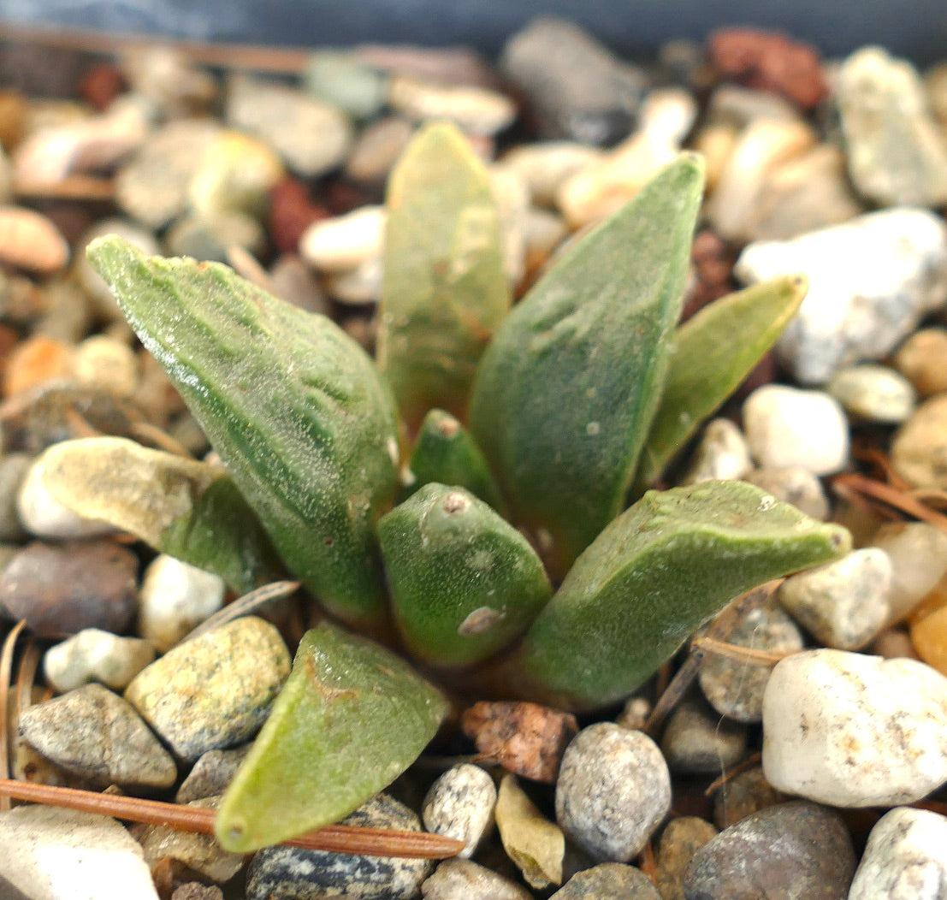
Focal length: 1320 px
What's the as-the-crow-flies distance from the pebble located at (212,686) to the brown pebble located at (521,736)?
20 millimeters

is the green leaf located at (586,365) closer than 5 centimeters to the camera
nope

